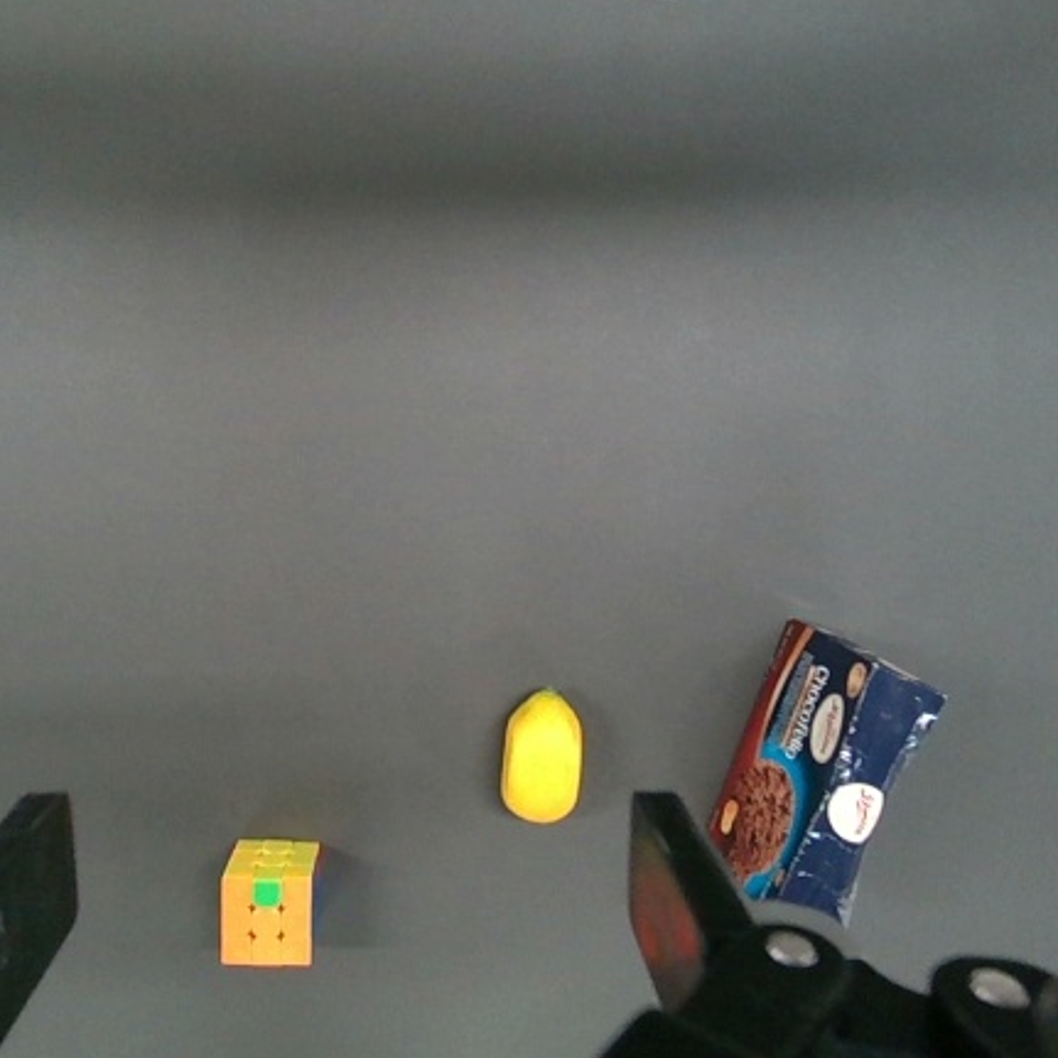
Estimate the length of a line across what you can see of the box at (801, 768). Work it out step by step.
Physical size ≈ 9.1 cm
Opposite edges: (739, 741), (883, 805)
Size in the image = √((883 − 739)² + (805 − 741)²) = 158 px
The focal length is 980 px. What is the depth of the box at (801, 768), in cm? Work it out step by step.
Distance from the camera = focal length × physical size / size in the image = 980 × 9.1 / 158 = 56.4 cm
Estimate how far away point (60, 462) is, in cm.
61.9
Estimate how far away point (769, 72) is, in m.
0.59
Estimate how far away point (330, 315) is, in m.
0.61
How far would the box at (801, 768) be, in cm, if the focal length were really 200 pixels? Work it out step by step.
Distance from the camera = focal length × physical size / size in the image = 200 × 9.1 / 158 = 11.5 cm
